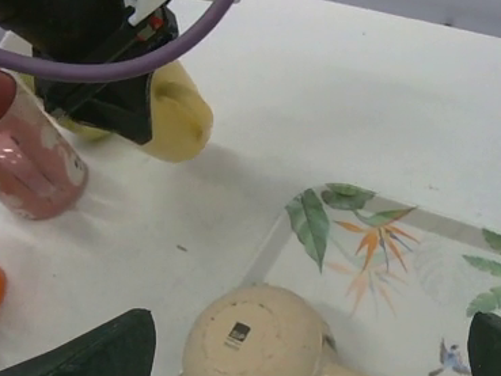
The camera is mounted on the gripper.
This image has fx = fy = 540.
To hold on to the curved handle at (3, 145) for as long as possible while panning, which way should the camera go, right or left?
1) right
2) left
=> 2
Should someone push the curved handle rightward, as the camera sees it, to bring it within the gripper's reach?
1) no
2) yes
=> 2
